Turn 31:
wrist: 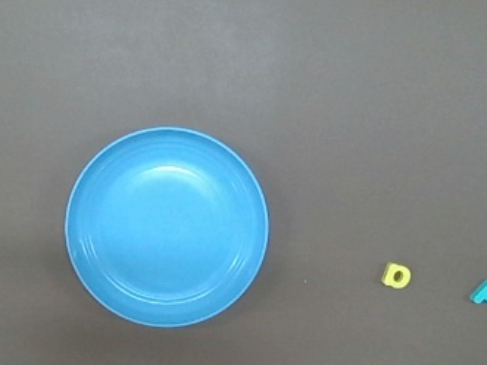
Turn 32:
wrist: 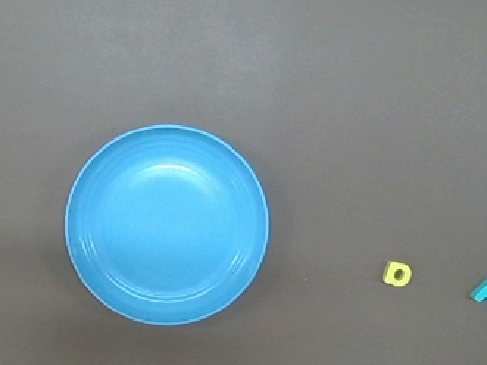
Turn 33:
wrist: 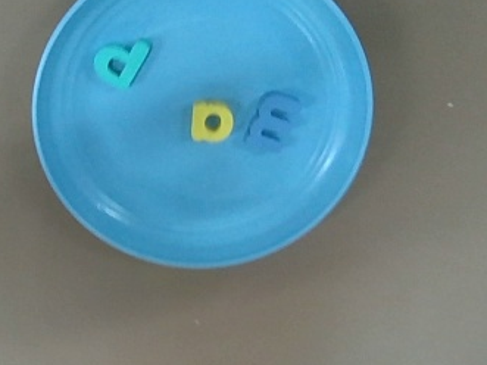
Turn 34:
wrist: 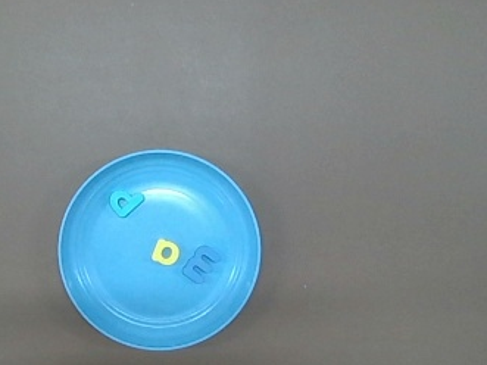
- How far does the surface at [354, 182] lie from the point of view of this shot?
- 60.0 centimeters
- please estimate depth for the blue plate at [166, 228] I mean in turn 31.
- 56.5 centimeters
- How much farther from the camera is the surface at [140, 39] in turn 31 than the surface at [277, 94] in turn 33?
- 21.0 centimeters
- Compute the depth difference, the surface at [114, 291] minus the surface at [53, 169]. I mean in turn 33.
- 7.7 centimeters
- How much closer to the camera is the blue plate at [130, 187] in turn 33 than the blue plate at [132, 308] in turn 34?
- 19.5 centimeters
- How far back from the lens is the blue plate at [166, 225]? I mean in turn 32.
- 56.4 centimeters
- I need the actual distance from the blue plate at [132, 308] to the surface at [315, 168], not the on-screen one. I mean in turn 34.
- 23.3 centimeters
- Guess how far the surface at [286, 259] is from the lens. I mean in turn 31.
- 59.3 centimeters
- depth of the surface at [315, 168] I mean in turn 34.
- 59.3 centimeters
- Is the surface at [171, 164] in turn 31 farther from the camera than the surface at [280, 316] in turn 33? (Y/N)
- Y
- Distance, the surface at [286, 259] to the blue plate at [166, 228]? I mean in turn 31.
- 12.7 centimeters
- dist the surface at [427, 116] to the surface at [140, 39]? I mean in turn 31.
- 29.4 centimeters
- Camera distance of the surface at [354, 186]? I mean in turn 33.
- 39.1 centimeters
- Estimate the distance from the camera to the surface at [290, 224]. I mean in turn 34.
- 59.1 centimeters
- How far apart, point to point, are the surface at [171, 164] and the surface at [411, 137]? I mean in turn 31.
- 24.1 centimeters
